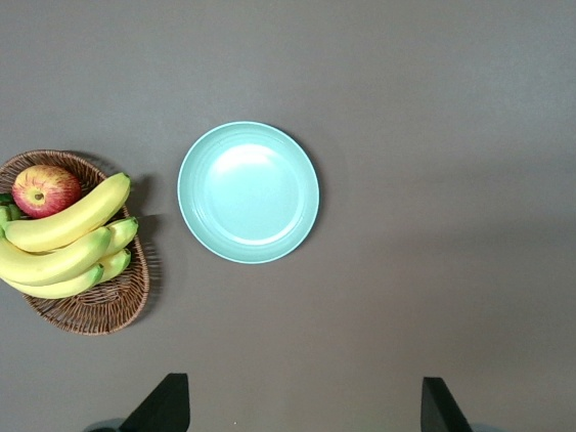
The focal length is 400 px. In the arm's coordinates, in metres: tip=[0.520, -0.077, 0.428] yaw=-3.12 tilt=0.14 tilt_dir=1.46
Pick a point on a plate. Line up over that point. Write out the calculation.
Plate: pixel (247, 181)
Where the gripper would land: (329, 225)
Gap right in the image ≈ -0.117 m
Gap up in the image ≈ 0.067 m
Image right, in the arm's axes = (cos(yaw), sin(yaw)) = (cos(-3.12), sin(-3.12)) = (-1.000, -0.022)
Image up, in the arm's axes = (-sin(yaw), cos(yaw)) = (0.022, -1.000)
Move = gap right · image right + gap up · image up = -0.117 · (-1.000, -0.022) + 0.067 · (0.022, -1.000) = (0.118, -0.064) m
Target = tip + move = (0.520, -0.077) + (0.118, -0.064) = (0.638, -0.141) m
Length of the move = √(0.118² + (-0.064)²) = 0.134 m
Already lined up (within 0.02 m)? 0.134 ≥ 0.02, so no
